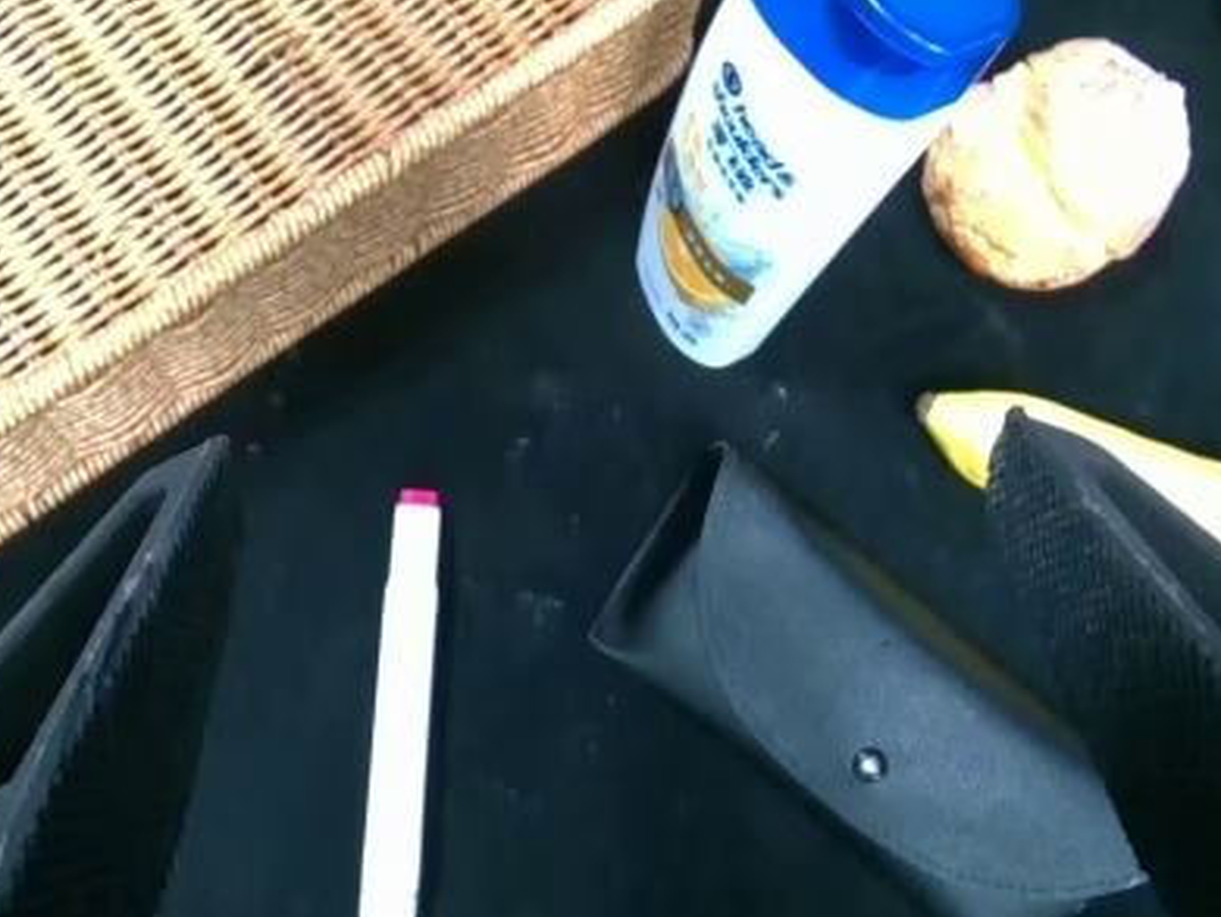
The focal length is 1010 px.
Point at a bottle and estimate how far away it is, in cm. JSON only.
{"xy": [862, 20], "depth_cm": 18.0}
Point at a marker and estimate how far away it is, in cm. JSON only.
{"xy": [399, 780], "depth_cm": 29.0}
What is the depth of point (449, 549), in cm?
31.3
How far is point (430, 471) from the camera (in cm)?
31.8
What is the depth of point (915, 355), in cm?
33.8
